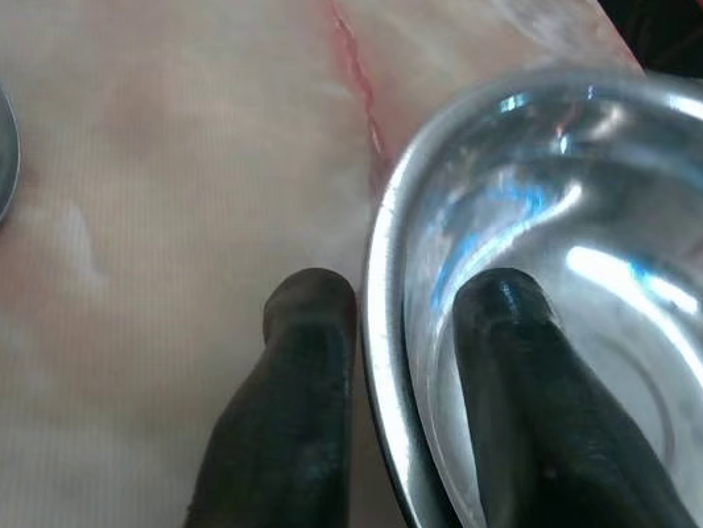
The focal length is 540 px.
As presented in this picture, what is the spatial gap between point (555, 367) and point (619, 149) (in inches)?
3.84

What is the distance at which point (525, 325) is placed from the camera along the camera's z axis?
0.263 ft

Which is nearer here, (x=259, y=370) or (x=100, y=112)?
(x=259, y=370)

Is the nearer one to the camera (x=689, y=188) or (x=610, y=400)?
(x=610, y=400)

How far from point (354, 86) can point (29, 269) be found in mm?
113

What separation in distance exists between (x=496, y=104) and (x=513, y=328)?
0.062m

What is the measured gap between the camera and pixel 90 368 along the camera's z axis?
0.374ft

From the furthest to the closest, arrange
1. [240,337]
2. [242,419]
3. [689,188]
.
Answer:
[689,188]
[240,337]
[242,419]

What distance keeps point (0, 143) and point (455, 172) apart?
104 mm

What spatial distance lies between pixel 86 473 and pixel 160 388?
0.020 meters

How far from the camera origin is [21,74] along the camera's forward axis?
0.149 meters

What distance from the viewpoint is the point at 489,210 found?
0.142 m

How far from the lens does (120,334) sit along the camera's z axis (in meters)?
0.119

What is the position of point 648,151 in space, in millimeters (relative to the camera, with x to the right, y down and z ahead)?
(81, -31, 143)

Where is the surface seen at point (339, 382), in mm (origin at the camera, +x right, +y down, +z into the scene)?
(-1, 15, 70)

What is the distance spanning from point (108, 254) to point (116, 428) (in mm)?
42

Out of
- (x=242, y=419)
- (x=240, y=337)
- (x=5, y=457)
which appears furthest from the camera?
(x=240, y=337)

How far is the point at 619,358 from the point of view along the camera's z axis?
14.9cm

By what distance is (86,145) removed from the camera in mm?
143

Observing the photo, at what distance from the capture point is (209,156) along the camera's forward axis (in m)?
0.151

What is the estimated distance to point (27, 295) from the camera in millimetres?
119

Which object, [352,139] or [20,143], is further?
[352,139]

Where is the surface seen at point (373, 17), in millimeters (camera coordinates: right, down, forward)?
(9, -95, 207)
